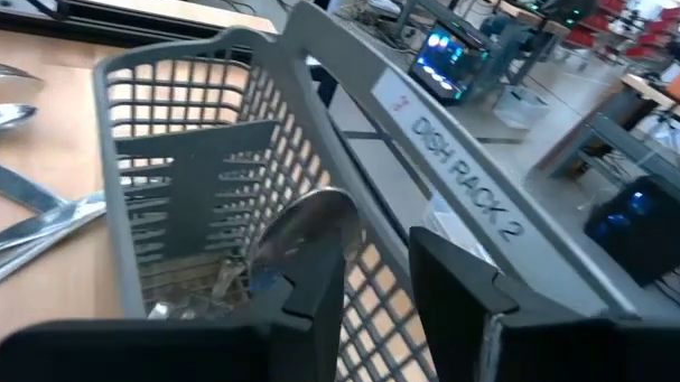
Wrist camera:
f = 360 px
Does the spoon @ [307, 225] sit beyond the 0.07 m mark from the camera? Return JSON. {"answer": true}
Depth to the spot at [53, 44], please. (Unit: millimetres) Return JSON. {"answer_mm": 401}
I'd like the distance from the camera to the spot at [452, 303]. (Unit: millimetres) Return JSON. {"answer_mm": 76}
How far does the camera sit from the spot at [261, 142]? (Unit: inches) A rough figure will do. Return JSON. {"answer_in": 8}
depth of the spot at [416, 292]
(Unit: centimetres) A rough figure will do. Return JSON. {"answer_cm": 10}
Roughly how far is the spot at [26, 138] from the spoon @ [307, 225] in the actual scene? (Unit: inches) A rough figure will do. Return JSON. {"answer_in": 12}
